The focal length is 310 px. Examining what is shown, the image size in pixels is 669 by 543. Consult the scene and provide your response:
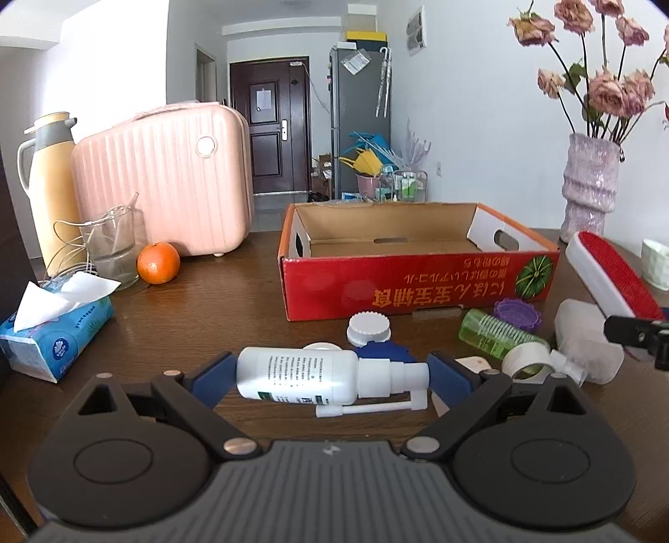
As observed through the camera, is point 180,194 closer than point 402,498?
No

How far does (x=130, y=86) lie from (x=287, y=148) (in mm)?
2677

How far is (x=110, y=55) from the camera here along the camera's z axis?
1.690 metres

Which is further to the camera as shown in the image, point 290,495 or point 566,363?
point 566,363

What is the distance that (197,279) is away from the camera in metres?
0.406

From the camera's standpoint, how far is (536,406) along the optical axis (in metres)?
0.068

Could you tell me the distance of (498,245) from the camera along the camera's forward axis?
438mm

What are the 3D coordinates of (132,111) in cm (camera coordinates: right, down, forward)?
(-171.6, -143.3, 199.2)

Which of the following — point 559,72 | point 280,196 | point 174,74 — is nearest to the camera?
point 559,72

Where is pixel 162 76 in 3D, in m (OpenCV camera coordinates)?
(-1.414, -1.677, 1.905)

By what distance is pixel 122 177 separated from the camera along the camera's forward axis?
0.377m

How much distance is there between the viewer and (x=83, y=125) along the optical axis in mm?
1936

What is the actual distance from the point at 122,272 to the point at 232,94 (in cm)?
454.1

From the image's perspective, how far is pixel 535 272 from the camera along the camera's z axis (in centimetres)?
31.0

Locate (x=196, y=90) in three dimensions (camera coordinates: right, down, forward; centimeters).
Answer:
(-147.4, -204.3, 270.4)

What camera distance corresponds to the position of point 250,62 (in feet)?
11.904

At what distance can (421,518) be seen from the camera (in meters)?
0.038

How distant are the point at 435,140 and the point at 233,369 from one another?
199.7 cm

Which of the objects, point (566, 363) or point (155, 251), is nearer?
point (566, 363)

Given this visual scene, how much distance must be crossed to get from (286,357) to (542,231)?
693 millimetres

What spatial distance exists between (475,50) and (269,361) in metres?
1.640

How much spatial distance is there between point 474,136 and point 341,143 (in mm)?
1685

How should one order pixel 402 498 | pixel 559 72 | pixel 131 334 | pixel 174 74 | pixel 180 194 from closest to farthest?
1. pixel 402 498
2. pixel 131 334
3. pixel 180 194
4. pixel 559 72
5. pixel 174 74
